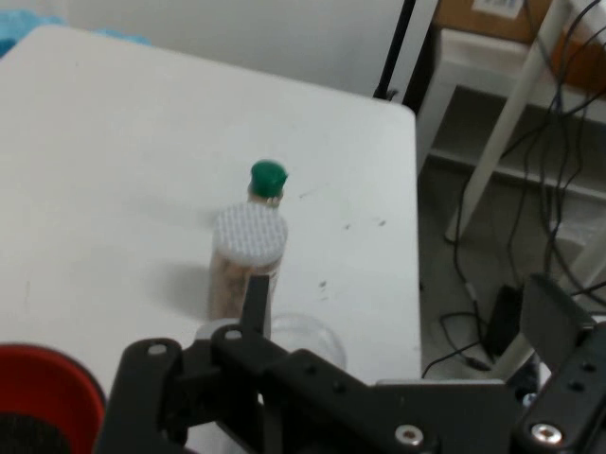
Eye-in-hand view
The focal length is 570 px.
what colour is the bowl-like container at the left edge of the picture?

red on the inside with a dark rim

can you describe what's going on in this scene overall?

a black robot gripper is in the foreground over a white table, close to a couple of small containers standing one behind the other. there's a round container with something dark in it at the left edge. off to the right of the table you can see the floor, a white shelf or stand with a cardboard box, and a mess of cables.

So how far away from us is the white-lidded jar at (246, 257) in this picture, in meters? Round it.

Approximately 0.48 m.

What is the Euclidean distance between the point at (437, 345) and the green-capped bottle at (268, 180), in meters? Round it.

Approximately 0.84 m.

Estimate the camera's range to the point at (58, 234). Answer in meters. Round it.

Approximately 0.61 m.

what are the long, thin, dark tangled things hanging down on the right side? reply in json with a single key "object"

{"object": "cables"}

